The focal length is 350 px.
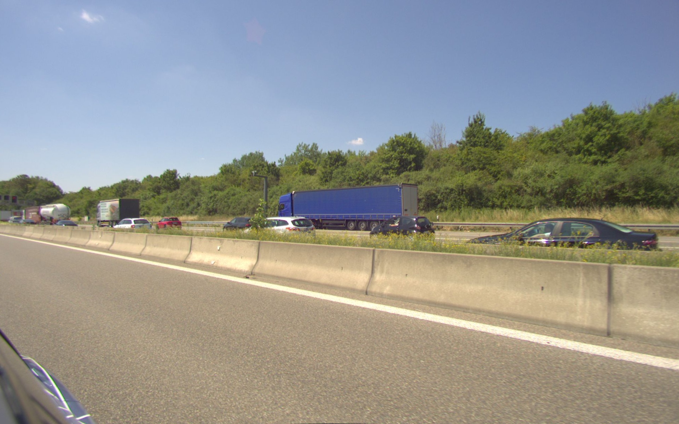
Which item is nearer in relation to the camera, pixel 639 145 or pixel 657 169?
pixel 657 169

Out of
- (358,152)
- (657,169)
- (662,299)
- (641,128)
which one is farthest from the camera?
(358,152)

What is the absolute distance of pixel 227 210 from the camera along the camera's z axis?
211 ft

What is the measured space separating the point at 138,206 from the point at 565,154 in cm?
5313

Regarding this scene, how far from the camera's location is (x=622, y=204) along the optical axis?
28.6 m

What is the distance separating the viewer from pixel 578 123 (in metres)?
36.7

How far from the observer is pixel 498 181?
1386 inches

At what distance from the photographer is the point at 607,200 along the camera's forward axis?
1200 inches

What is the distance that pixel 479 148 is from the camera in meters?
38.9

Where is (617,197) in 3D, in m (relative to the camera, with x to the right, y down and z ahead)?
(24.17, -1.10, 30.11)

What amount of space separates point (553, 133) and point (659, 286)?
40.6 meters

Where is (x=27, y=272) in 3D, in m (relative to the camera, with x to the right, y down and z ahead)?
(-8.50, 1.66, 9.77)

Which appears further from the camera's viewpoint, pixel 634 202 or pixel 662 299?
pixel 634 202

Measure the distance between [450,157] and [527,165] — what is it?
11.6m

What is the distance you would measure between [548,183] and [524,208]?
307cm

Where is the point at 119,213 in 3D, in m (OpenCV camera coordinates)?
(-28.95, 0.42, 47.63)

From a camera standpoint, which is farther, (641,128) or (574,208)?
(641,128)

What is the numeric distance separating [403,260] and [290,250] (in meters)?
2.89

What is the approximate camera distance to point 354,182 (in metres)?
48.4

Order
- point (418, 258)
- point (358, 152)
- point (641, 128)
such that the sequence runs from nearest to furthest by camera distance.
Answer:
point (418, 258) → point (641, 128) → point (358, 152)

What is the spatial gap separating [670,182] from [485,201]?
44.8 feet

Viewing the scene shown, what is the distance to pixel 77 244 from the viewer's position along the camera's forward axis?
18589 millimetres

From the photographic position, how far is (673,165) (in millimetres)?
28767
